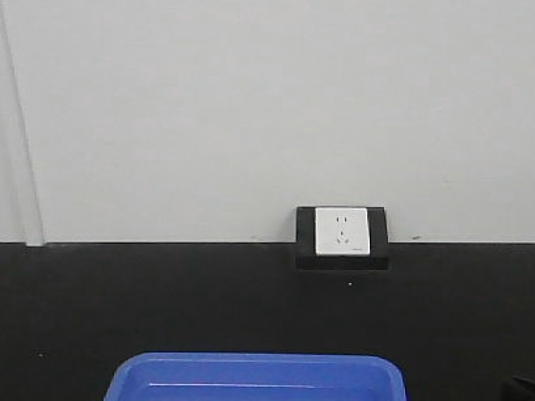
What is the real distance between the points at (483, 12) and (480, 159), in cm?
22.4
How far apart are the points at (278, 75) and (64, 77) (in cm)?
32.5
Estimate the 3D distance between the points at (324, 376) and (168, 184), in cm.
43.9
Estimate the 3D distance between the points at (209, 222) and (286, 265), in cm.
16.1
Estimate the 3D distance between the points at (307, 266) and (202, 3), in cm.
42.1
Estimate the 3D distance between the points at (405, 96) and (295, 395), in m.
0.484
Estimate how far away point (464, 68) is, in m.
0.973
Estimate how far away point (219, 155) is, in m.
1.032
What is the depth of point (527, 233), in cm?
109.5
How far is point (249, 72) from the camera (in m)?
0.974
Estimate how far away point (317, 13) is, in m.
0.941
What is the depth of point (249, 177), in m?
1.050
